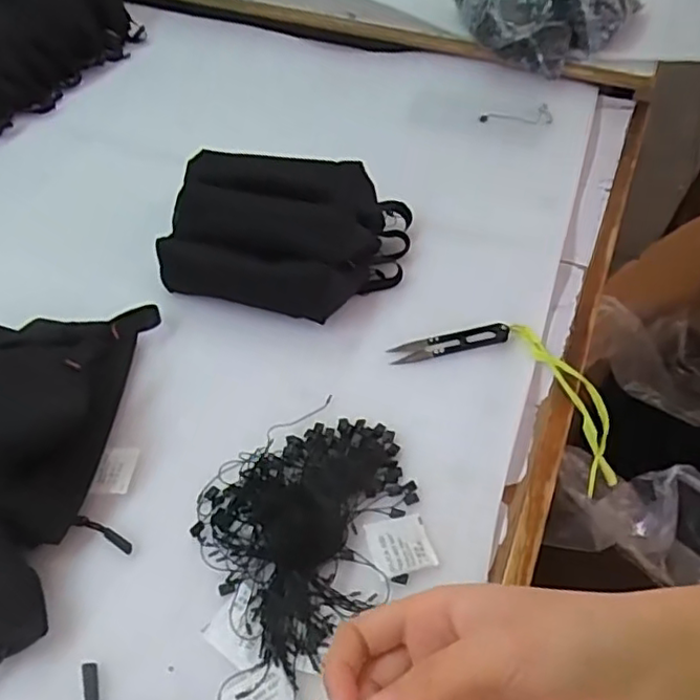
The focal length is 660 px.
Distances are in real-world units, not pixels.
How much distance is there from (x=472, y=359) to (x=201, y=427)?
22.8 cm

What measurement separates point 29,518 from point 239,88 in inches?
24.30

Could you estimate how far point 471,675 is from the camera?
0.808ft

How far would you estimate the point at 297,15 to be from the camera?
35.71 inches

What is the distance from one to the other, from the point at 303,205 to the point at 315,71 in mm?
354

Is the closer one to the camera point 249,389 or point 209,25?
point 249,389

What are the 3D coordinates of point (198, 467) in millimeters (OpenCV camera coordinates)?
(-112, 87, 491)

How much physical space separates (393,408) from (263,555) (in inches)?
6.19

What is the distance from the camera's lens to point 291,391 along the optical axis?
0.535 metres

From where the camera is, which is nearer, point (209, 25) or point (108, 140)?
point (108, 140)

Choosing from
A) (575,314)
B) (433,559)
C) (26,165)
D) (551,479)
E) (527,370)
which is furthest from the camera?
(26,165)

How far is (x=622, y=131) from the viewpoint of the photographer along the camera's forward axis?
821 mm

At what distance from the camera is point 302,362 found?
55.0 cm

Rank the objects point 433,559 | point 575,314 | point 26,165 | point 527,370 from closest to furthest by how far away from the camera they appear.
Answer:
1. point 433,559
2. point 527,370
3. point 575,314
4. point 26,165

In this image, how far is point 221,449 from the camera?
1.630ft

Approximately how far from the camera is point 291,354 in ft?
1.817

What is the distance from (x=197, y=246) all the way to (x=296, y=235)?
9.0 cm

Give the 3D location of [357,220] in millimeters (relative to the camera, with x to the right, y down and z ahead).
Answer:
(7, -115, 587)

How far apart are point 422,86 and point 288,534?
23.71 inches

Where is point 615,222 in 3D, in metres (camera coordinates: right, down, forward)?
(0.285, -0.137, 0.711)

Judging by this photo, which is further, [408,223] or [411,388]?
[408,223]

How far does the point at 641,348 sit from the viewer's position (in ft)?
3.021

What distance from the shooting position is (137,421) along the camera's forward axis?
0.516 meters
